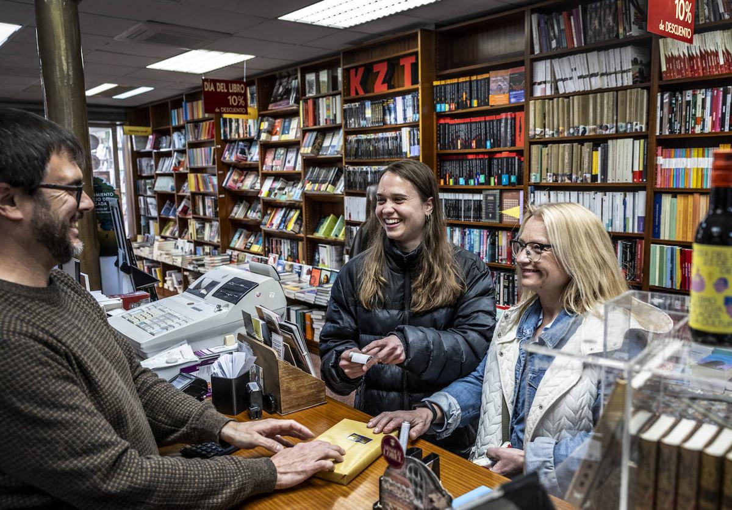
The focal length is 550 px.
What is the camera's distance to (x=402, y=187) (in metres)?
2.15

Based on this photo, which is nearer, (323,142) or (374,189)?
(374,189)

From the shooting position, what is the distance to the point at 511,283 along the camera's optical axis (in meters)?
4.38

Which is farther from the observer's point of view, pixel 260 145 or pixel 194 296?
pixel 260 145

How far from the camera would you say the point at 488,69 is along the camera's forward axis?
14.8 feet

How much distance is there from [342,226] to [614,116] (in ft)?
9.67

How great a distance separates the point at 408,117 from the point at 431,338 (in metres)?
3.30

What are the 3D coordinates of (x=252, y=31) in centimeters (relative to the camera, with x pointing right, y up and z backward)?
(-95, 188, -460)

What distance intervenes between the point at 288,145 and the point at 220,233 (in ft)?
5.87

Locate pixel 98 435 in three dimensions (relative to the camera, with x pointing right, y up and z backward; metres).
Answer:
(-0.54, -0.36, -1.10)

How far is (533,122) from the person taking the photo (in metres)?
4.04

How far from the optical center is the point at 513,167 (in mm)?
4234

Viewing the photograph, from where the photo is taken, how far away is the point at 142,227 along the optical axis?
1018 centimetres

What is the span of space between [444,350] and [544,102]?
2.75 meters

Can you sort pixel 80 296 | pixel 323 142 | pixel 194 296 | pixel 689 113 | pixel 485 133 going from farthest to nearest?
pixel 323 142 → pixel 485 133 → pixel 689 113 → pixel 194 296 → pixel 80 296

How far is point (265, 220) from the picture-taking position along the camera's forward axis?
6.85m

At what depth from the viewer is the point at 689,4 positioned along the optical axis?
259cm

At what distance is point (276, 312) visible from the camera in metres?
2.53

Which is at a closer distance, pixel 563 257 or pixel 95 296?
pixel 563 257

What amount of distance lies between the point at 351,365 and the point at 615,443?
109cm

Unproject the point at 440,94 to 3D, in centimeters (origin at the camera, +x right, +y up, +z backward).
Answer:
(63, 135, -462)

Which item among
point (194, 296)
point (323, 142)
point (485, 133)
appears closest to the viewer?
point (194, 296)

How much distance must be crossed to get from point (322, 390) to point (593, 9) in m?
3.20
